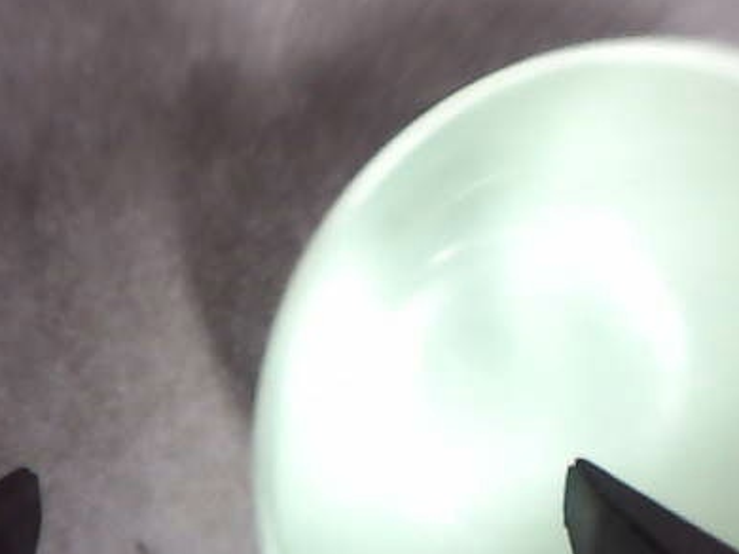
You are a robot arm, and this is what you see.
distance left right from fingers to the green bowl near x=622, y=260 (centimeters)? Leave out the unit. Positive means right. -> 6.6
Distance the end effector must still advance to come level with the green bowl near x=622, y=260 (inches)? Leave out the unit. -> 2.7
